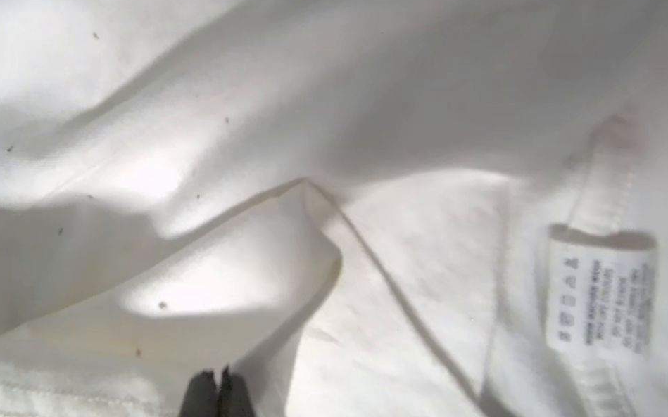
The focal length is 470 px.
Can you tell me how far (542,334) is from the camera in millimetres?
154

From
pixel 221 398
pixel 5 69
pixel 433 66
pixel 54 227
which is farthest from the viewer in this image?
pixel 54 227

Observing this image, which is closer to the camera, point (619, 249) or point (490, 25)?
point (490, 25)

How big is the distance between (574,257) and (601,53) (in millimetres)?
61

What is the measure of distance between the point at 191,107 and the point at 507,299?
0.335 feet

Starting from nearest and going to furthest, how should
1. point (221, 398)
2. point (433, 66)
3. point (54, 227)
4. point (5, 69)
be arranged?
1. point (221, 398)
2. point (433, 66)
3. point (5, 69)
4. point (54, 227)

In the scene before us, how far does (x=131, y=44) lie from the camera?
0.129 m

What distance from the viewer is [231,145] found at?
0.131 meters

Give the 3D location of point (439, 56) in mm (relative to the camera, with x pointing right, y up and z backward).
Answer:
(22, 32, -108)

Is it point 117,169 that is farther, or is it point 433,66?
point 117,169

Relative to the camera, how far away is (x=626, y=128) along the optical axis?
0.451 ft

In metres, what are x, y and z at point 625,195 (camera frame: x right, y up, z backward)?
(0.071, 0.005, -0.142)

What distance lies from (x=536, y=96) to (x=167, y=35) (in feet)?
0.315

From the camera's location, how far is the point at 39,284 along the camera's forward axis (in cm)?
15.7

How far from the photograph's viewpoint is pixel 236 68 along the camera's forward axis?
123 mm

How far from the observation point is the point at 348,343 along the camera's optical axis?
0.152m

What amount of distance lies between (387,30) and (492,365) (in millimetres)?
97

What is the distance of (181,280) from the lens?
5.64 inches

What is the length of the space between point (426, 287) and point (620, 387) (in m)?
0.053

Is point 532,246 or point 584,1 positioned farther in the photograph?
point 532,246

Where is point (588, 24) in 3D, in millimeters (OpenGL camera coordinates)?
(46, 33, -98)

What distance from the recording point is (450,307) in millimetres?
153
